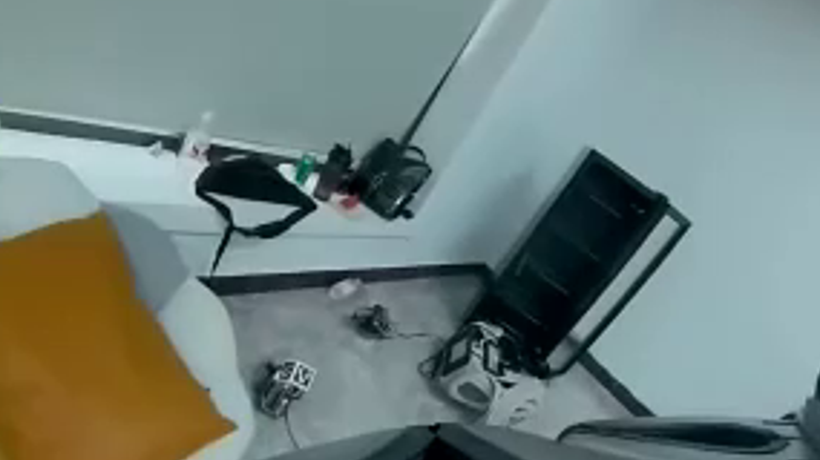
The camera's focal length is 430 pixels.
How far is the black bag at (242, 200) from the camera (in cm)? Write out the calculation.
Actual span ≈ 26.7 cm
Edge pixels: (221, 161), (262, 237)
Span in pixels = √((262 − 221)² + (237 − 161)²) = 86 px
Depth = focal length × actual span ÷ span in pixels = 430 × 26.7 ÷ 86 = 133.5 cm
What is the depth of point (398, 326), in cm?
185.5
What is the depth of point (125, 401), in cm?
58.8
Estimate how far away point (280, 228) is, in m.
1.343
